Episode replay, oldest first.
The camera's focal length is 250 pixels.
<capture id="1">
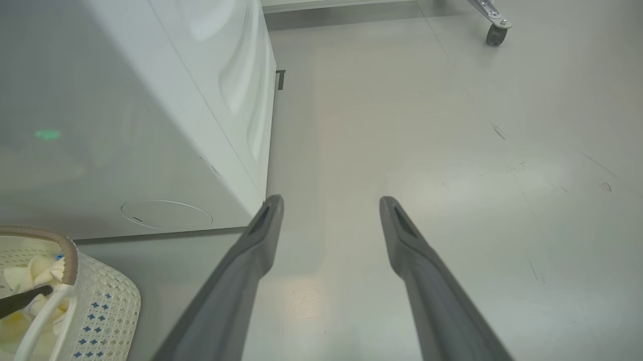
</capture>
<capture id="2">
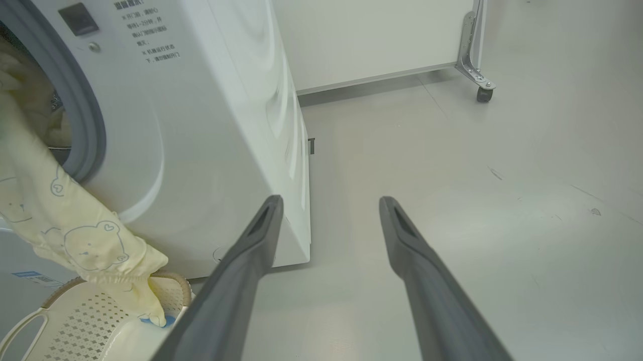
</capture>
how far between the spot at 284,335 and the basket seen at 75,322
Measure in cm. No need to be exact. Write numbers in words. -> thirty-eight centimetres
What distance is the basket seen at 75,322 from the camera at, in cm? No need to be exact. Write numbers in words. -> forty-three centimetres
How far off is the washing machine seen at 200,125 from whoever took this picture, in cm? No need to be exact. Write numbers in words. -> twenty-five centimetres
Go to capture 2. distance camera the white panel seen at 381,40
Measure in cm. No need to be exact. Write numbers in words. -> eighty-three centimetres
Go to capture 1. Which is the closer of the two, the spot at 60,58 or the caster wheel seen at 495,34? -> the spot at 60,58
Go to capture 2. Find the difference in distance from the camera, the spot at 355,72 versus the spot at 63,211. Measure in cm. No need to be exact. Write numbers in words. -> sixty-one centimetres
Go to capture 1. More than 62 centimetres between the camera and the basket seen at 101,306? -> no
